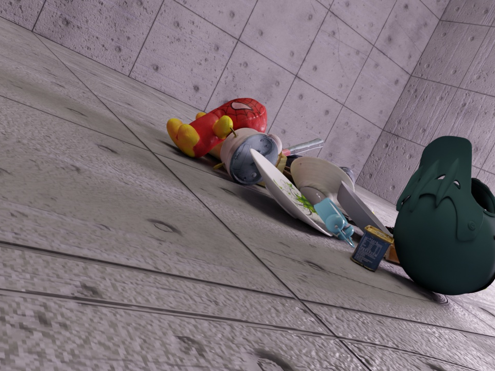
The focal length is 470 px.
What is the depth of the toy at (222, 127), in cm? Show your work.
Edge pixels: (171, 140), (266, 111)
Physical span ≈ 21.7 cm
Apparent span = sqrt((266 - 171)^2 + (140 - 111)^2) = 99 px
Depth = focal length * physical span / apparent span = 470 * 21.7 / 99 = 103.0 cm
